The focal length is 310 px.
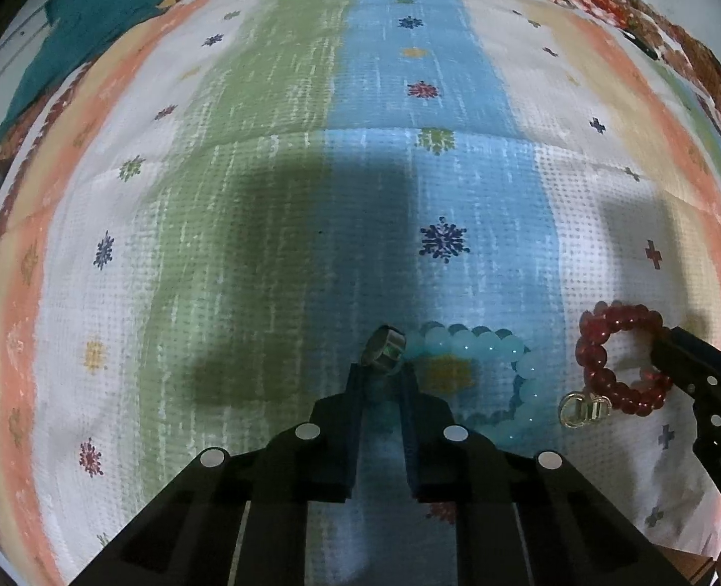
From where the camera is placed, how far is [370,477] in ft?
0.35

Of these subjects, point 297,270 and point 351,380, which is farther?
point 297,270

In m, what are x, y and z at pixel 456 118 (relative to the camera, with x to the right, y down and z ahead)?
(0.055, -0.104, 0.156)

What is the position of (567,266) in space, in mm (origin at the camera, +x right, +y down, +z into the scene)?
(101, -14, 127)

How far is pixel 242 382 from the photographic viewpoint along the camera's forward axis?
0.12m

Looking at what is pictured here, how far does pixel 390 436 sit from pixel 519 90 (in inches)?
9.19

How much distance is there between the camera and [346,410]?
9.0 centimetres

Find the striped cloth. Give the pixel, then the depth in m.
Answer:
(275,144), 0.150 m

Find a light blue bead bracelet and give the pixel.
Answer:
(496,353)

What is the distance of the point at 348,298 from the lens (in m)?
0.13

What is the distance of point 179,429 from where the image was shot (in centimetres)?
10.9

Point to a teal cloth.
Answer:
[89, 28]

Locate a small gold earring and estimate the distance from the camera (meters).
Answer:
(584, 409), 0.110 meters

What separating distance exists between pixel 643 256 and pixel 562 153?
0.267 feet

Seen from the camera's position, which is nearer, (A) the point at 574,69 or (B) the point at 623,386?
(B) the point at 623,386

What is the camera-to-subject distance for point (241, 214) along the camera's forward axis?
13.8 cm

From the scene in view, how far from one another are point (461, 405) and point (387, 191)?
4.00 inches

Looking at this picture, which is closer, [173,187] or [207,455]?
[207,455]

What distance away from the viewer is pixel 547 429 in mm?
110

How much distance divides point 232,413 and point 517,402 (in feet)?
0.39

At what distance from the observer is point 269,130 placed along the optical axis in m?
0.15

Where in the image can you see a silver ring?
(386, 349)
